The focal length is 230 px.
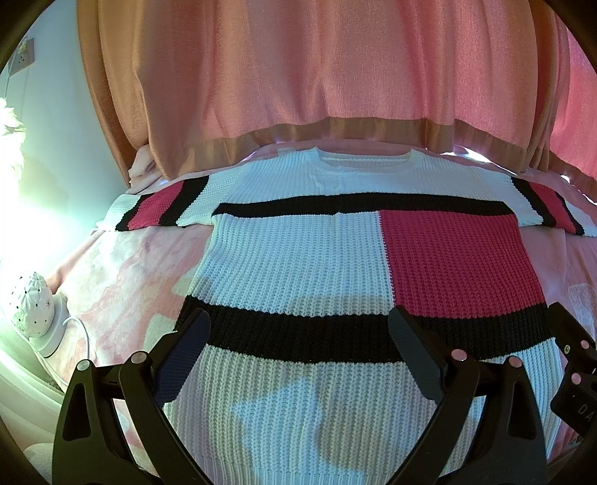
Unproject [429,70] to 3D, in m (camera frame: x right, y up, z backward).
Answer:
(0.266, 0.351, -0.301)

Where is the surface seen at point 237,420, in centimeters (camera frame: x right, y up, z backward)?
(-4.9, -14.4, -14.2)

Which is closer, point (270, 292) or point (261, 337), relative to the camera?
point (261, 337)

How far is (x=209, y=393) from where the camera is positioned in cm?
16.0

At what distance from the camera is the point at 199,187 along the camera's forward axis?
42.4 centimetres

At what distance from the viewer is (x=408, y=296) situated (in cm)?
20.2

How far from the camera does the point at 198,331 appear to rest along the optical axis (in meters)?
0.094

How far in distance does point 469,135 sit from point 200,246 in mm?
602

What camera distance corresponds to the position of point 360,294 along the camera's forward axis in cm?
21.4

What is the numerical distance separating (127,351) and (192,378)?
4.67 inches

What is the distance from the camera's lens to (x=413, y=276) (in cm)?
21.7

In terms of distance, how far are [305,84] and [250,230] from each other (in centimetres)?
31.8

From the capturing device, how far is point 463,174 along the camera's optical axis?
1.118 ft

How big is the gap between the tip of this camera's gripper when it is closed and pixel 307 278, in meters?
0.106

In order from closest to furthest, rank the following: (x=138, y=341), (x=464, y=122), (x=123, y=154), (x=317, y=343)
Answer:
(x=317, y=343) → (x=138, y=341) → (x=464, y=122) → (x=123, y=154)

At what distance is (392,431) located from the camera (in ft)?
0.392

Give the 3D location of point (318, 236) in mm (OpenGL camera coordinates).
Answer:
(26, 11, -278)

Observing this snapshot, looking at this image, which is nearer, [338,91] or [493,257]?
[493,257]

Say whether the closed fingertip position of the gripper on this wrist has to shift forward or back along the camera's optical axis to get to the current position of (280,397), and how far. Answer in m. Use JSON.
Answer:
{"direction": "forward", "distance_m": 0.025}

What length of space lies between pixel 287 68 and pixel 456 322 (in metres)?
0.478

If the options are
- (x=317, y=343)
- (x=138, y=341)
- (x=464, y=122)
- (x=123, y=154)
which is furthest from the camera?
(x=123, y=154)

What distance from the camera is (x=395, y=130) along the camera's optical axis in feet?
1.402

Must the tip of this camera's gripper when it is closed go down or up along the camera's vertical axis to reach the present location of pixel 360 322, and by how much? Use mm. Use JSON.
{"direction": "down", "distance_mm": 35}

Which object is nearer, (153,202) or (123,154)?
(153,202)

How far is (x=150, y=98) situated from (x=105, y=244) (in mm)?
316

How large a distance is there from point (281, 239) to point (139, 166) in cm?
45.6

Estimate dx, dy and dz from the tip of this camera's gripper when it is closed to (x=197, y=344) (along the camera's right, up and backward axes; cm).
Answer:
(-4.6, -1.1, 3.9)
